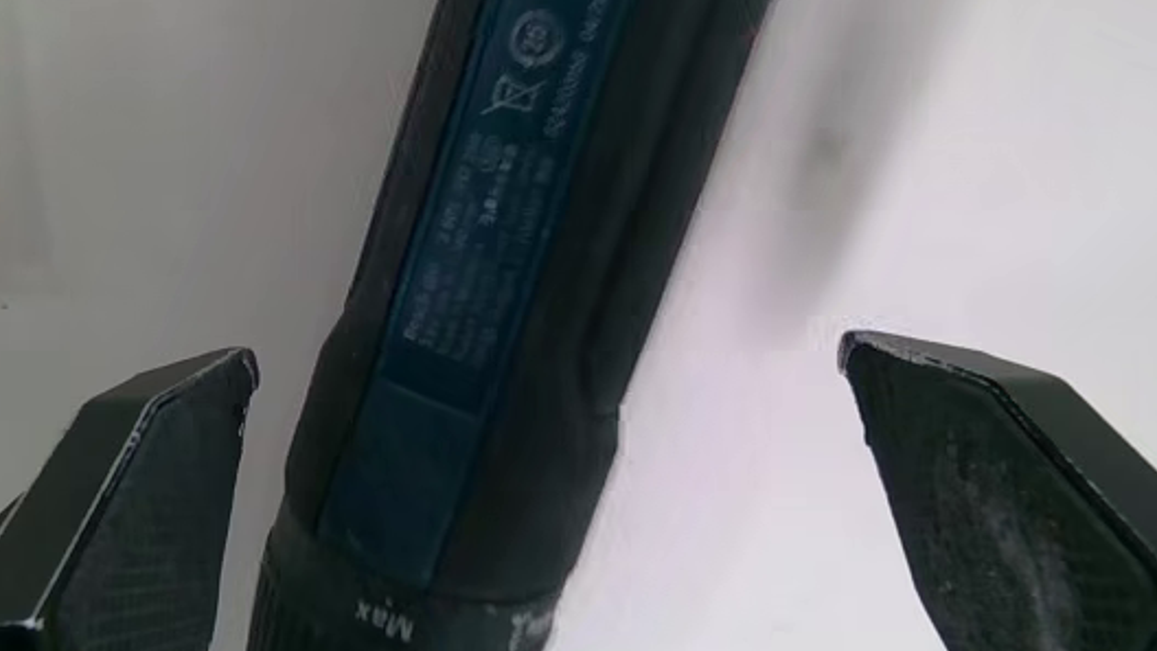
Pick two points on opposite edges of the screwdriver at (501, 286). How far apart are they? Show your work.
True span ≈ 3.3 cm
Endpoints: (367, 236), (646, 340)
Apparent span = √((646 − 367)² + (340 − 236)²) = 298 px
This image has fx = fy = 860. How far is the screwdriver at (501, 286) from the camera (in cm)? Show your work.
Distance = focal length × true span / apparent span = 860 × 3.3 / 298 = 9.5 cm
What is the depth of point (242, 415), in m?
0.10
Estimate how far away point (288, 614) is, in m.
0.10
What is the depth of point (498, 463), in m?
0.09
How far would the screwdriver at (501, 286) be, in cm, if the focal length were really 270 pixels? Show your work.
Distance = focal length × true span / apparent span = 270 × 3.3 / 298 = 3.0 cm
